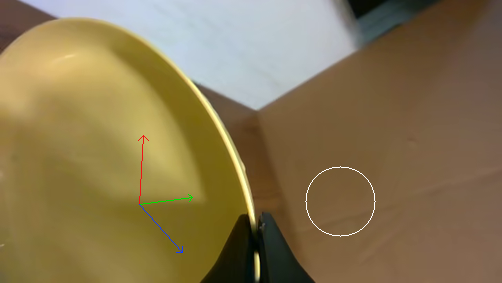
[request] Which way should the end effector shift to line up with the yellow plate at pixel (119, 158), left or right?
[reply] left
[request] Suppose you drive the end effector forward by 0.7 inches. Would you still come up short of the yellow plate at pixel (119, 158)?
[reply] yes
